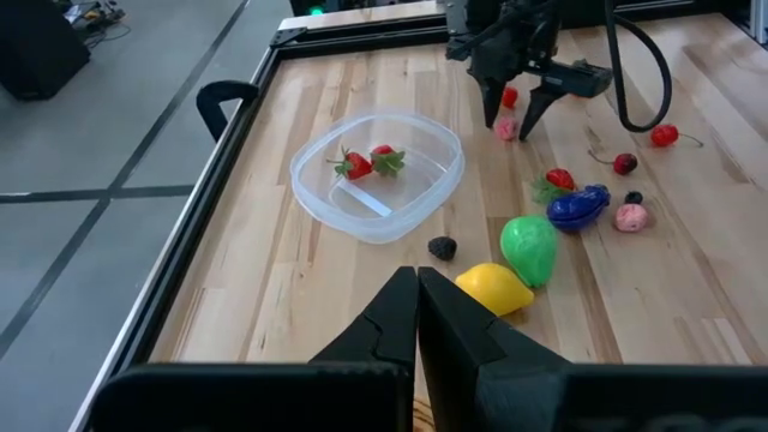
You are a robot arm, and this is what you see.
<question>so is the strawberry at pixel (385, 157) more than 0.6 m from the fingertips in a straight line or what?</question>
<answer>nope</answer>
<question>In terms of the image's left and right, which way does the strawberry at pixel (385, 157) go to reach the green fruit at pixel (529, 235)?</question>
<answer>right</answer>
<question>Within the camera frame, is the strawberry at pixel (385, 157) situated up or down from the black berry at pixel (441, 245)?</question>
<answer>up</answer>
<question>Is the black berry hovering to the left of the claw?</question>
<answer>nope</answer>
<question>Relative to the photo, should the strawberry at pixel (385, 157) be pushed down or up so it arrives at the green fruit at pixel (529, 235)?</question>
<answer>down</answer>
